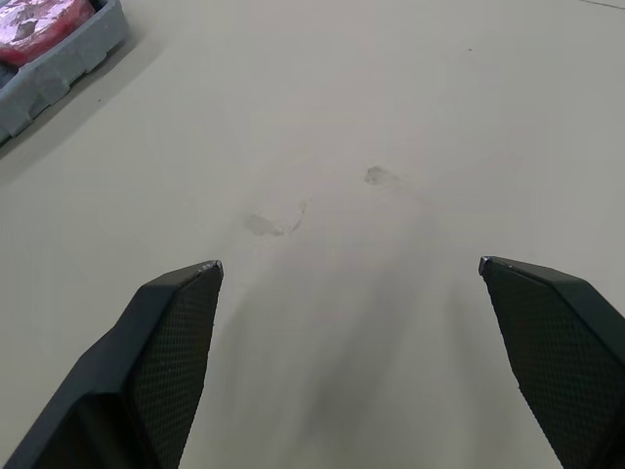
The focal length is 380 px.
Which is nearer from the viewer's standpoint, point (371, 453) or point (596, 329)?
point (596, 329)

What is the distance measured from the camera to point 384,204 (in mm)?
149

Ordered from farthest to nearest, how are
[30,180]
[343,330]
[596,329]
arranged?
[30,180], [343,330], [596,329]

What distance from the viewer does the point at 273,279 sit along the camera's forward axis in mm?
137

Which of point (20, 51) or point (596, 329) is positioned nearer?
point (596, 329)

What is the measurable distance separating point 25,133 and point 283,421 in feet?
0.63

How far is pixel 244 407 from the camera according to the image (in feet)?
0.37

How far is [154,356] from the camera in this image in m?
0.06

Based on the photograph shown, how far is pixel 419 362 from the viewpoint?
0.12 meters

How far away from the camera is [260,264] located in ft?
0.46

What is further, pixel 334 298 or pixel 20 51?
pixel 20 51

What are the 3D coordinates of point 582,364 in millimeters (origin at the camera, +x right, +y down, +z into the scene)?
(45, 22, 63)

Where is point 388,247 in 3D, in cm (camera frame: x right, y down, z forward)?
(2.7, 0.5, 13.9)

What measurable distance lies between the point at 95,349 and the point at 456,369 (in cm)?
9.1

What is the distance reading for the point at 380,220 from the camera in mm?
145

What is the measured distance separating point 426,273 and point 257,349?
62 mm

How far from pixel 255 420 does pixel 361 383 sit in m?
0.03

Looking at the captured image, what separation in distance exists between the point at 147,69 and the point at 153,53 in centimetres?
1.4

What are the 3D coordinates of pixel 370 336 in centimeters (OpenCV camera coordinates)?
(1.8, 3.3, 12.3)

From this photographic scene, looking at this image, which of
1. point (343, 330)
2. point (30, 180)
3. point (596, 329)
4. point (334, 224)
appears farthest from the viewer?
point (30, 180)

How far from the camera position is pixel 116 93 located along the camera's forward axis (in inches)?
7.94

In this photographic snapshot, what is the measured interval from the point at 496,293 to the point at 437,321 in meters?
0.03

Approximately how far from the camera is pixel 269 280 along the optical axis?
13.7 centimetres
